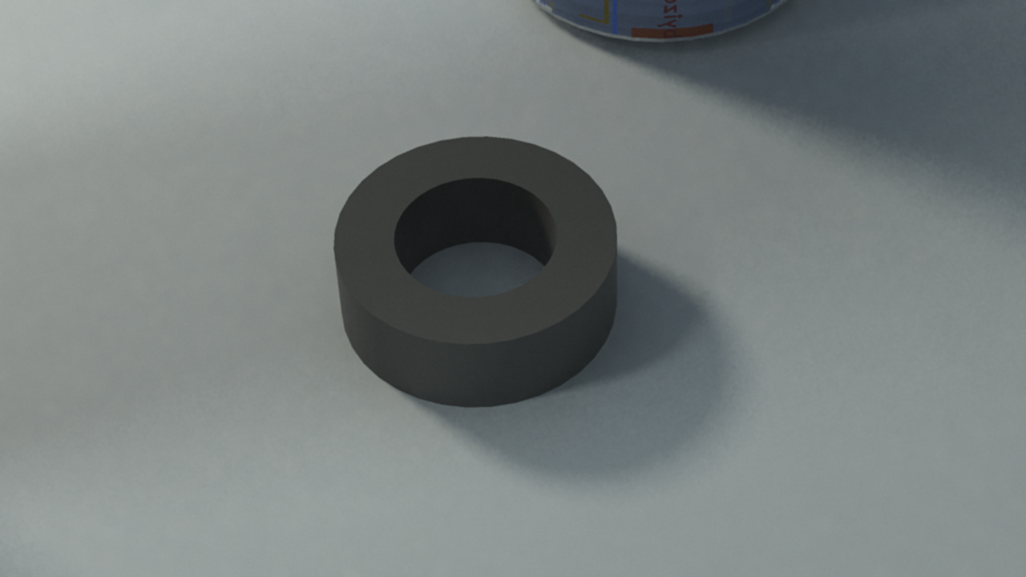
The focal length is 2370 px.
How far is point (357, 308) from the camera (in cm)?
45.5
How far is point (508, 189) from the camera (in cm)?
47.5
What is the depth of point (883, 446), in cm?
45.0
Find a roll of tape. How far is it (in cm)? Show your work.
Position in the image: (478, 332)
Opposite edges: (337, 272), (616, 272)
Size in the image = 616 − 337 = 279 px
Physical size ≈ 5.4 cm
Distance = focal length × physical size ÷ size in the image = 2370 × 5.4 ÷ 279 = 45.9 cm
